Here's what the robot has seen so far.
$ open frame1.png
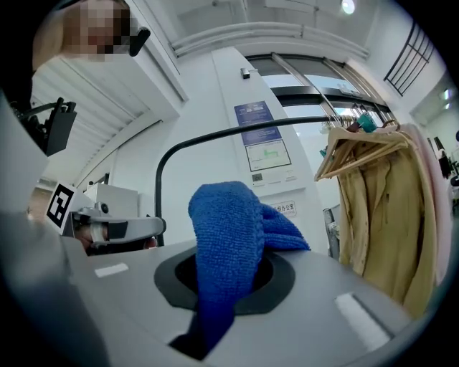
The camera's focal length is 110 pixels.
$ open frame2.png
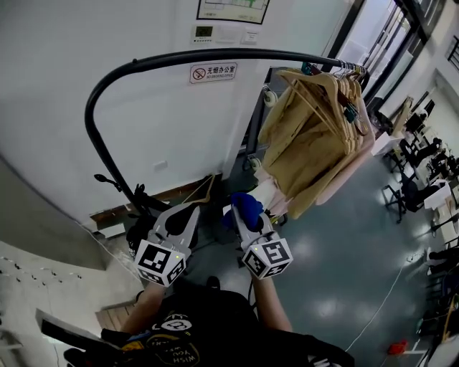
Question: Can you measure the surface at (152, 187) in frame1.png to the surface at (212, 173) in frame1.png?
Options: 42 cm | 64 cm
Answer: 64 cm

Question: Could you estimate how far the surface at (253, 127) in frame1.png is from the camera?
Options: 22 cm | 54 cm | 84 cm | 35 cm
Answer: 35 cm

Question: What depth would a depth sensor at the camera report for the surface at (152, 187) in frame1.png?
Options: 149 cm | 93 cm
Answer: 93 cm

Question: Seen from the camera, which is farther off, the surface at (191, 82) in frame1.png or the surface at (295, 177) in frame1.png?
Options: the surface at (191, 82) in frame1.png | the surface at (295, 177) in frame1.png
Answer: the surface at (191, 82) in frame1.png

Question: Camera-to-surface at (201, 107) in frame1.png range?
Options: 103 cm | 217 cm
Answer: 103 cm

